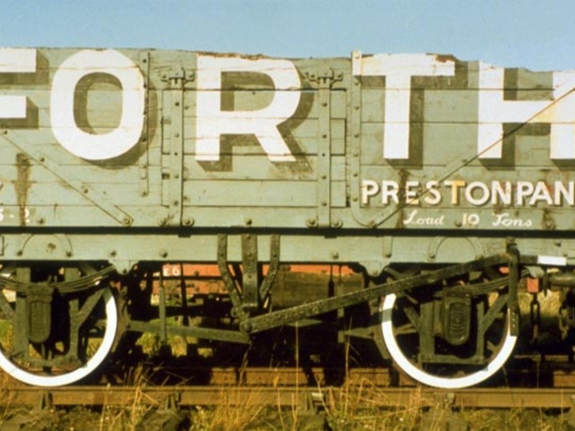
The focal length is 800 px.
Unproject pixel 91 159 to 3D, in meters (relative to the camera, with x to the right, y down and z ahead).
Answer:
(-1.51, -0.43, 6.07)

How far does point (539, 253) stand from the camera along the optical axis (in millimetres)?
6334

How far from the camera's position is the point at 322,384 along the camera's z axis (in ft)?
22.4

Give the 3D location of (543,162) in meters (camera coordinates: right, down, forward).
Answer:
(1.98, -0.41, 6.24)

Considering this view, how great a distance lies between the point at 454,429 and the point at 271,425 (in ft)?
4.11

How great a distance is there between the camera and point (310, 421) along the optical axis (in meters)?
5.53

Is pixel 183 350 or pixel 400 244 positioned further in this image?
pixel 183 350

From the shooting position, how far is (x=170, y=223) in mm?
6065

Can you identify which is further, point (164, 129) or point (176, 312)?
point (176, 312)

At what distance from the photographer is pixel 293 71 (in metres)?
6.19

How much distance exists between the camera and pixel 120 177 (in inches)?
240

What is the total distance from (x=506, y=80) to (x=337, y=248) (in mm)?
1851

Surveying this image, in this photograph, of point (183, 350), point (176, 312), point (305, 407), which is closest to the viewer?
point (305, 407)

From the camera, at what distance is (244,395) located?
599 cm

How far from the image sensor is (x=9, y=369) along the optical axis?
625cm

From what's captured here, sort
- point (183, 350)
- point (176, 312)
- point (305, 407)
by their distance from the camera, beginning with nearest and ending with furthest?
point (305, 407), point (176, 312), point (183, 350)

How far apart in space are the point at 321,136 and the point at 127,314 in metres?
2.13

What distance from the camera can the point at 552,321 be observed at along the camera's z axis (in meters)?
12.5

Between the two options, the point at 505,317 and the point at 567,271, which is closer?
the point at 505,317

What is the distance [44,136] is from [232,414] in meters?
2.56

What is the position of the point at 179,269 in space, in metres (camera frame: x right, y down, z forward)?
(-1.11, 0.56, 8.16)

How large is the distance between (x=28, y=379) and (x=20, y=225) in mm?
1254

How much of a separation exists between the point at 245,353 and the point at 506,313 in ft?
7.87
